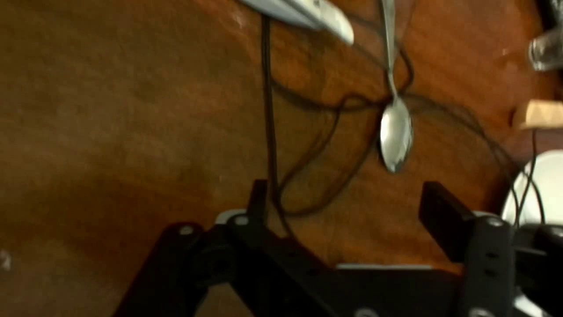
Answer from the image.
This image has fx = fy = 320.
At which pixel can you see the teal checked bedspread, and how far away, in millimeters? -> This image doesn't seem to have a teal checked bedspread in it.
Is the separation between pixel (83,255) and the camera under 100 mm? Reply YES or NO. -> NO
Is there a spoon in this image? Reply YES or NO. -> YES
